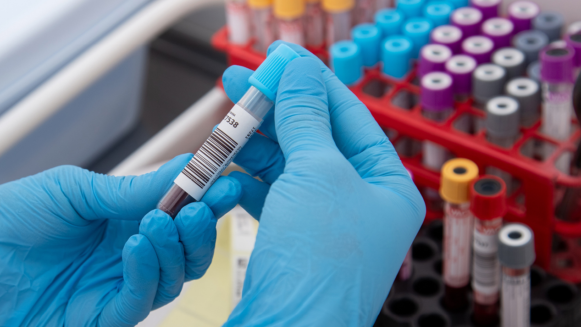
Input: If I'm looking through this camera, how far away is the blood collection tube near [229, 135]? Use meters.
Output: 0.415 m.
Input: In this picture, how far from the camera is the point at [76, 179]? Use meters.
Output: 0.457 m.
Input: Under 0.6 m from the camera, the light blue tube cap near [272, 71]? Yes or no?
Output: Yes.
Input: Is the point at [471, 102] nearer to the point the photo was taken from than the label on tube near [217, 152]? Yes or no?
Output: No.
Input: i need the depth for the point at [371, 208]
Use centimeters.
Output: 39.2 cm.
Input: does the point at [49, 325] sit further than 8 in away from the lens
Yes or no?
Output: Yes.
